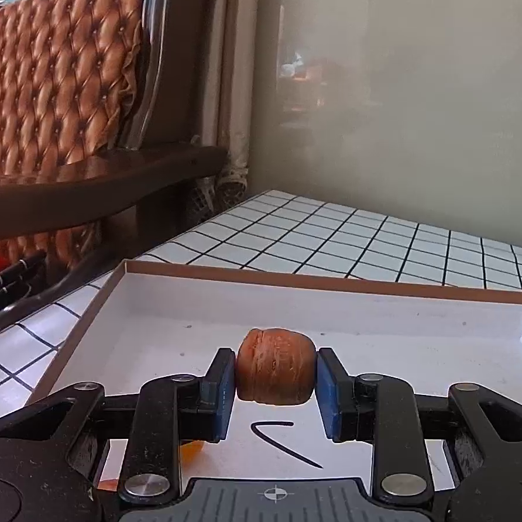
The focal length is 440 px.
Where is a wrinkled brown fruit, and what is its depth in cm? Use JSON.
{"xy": [275, 367], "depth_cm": 13.5}
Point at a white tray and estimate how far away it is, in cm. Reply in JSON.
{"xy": [182, 311], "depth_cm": 32.2}
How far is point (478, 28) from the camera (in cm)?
53.0
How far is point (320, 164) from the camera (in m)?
0.698
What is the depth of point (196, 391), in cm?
10.6
